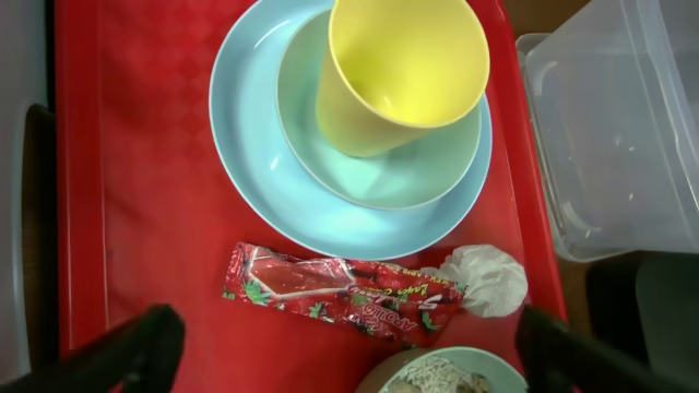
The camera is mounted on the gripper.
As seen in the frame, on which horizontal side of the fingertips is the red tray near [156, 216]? left
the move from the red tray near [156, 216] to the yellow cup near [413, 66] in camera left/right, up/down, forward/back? right by 14.2 centimetres, up by 8.2 centimetres and back by 0.6 centimetres
